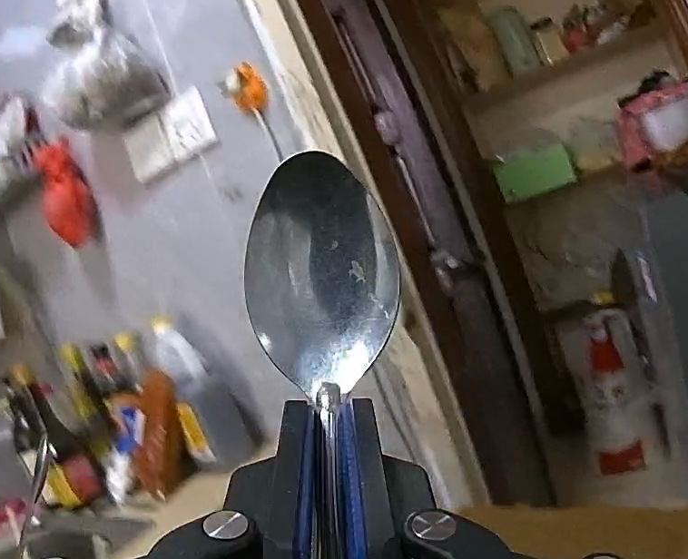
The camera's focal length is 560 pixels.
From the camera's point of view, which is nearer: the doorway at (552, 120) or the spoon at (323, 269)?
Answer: In the comparison between the doorway at (552, 120) and the spoon at (323, 269), the closer to the camera is the spoon.
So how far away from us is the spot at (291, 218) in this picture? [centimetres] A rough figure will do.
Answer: In this image, the depth of the spot at (291, 218) is roughly 14 cm.
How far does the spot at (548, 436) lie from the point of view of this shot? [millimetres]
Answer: The camera sees the spot at (548, 436) at a depth of 1890 mm.
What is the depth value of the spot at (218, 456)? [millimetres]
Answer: The spot at (218, 456) sits 798 mm from the camera.
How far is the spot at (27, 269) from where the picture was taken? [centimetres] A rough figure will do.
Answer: The spot at (27, 269) is at a depth of 107 cm.
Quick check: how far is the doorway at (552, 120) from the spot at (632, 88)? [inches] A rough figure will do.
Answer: The estimated distance from the spot at (632, 88) to the doorway at (552, 120) is 13 in.
